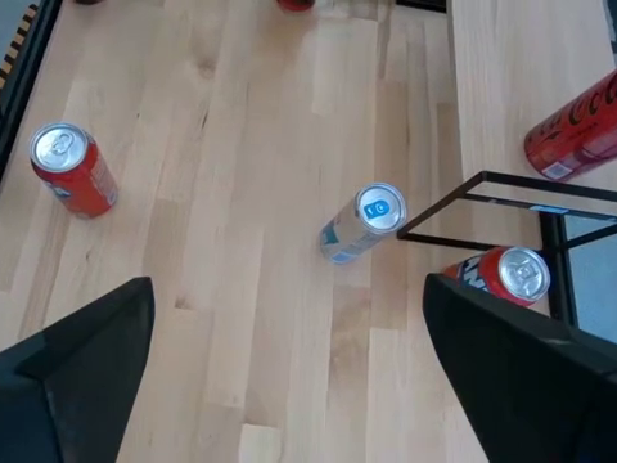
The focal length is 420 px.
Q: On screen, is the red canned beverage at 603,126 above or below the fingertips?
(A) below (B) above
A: B
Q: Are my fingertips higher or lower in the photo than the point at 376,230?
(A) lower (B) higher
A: A
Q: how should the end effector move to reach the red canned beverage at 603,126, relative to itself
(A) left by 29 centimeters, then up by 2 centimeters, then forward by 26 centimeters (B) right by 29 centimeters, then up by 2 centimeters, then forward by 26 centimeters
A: B
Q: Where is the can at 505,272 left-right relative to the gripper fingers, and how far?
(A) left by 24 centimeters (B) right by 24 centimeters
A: B
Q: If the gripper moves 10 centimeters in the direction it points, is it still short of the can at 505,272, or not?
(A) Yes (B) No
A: A
